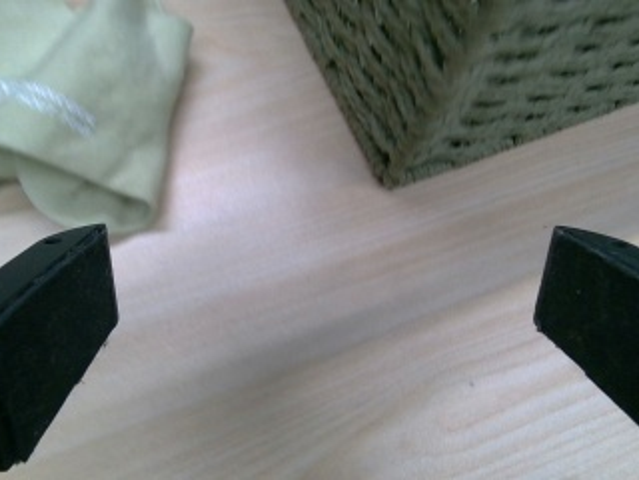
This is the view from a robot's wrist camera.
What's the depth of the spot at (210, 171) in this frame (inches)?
6.7in
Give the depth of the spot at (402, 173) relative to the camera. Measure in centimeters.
16.3cm
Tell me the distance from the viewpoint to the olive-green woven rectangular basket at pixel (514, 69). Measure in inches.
4.9in
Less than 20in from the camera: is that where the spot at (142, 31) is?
yes
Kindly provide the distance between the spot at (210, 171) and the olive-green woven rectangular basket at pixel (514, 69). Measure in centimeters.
11.0cm
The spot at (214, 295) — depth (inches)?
6.0in
